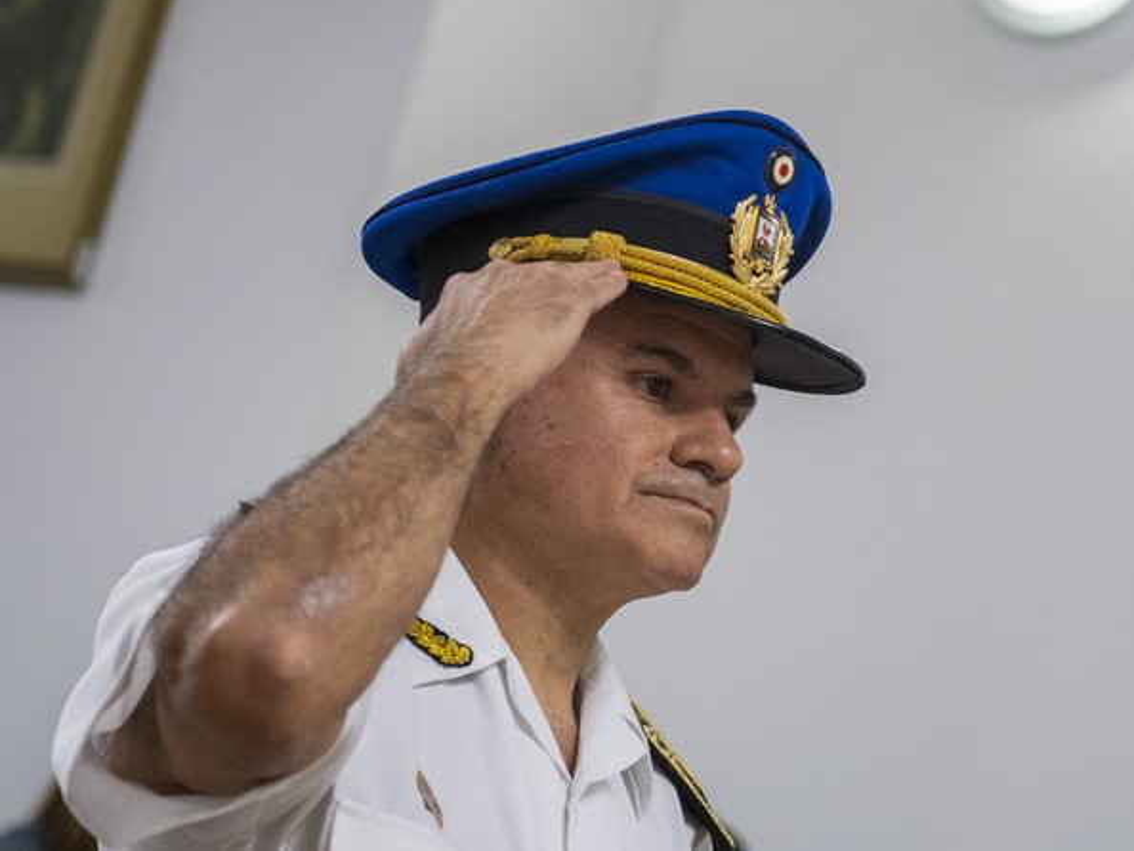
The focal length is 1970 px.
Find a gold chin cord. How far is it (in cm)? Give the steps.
Position in the image: (644, 269)
Opposite edges: (495, 243), (785, 319)
Apparent size = √((785 - 495)² + (319 - 243)²) = 300 px
True size ≈ 17.6 cm
Depth = focal length × true size / apparent size = 1970 × 17.6 / 300 = 115.6 cm
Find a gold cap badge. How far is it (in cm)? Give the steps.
Position in the image: (760, 245)
Opposite edges: (755, 195), (764, 294)
Apparent size = √((764 - 755)² + (294 - 195)²) = 99 px
True size ≈ 6.2 cm
Depth = focal length × true size / apparent size = 1970 × 6.2 / 99 = 123.4 cm
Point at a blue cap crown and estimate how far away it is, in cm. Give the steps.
Position in the image: (642, 210)
Opposite edges: (382, 207), (821, 237)
Apparent size = √((821 - 382)² + (237 - 207)²) = 440 px
True size ≈ 26.8 cm
Depth = focal length × true size / apparent size = 1970 × 26.8 / 440 = 120.0 cm
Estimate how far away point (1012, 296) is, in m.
1.537
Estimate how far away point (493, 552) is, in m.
1.139
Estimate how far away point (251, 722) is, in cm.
82.9
